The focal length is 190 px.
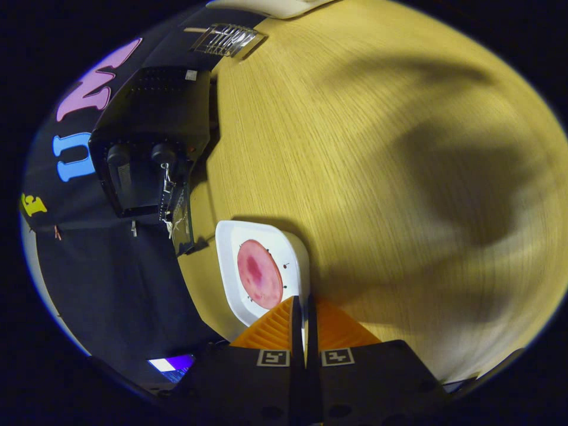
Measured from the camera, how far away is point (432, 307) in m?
0.084

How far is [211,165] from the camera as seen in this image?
260mm

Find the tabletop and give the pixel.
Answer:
(395, 177)

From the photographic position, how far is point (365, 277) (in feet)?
0.385

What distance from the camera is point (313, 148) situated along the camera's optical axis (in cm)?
13.3

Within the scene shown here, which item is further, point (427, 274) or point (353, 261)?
point (353, 261)

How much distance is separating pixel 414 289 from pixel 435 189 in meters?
0.075

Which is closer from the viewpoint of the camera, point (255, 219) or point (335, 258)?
point (335, 258)

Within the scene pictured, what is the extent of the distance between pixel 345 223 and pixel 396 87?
117 mm

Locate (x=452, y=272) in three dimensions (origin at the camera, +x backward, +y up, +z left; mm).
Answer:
(-76, -42, -102)

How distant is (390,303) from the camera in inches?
4.16

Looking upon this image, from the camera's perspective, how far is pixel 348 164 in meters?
0.117

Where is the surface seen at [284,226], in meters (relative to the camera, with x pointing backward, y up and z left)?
(-0.163, -0.014, -0.001)

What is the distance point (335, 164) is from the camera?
12.3cm

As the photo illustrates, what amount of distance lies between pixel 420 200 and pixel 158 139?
29.0 cm

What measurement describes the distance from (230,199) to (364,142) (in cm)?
17.0

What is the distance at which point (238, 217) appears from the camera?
0.218m

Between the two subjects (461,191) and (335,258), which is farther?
(335,258)
